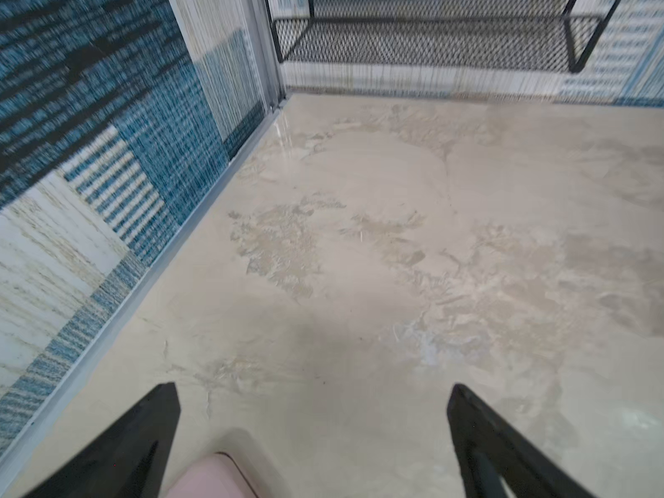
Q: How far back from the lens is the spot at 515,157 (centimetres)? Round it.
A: Estimated at 33cm.
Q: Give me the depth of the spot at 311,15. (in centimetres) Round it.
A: Roughly 41cm.
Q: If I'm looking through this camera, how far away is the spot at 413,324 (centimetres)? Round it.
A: Around 23cm.
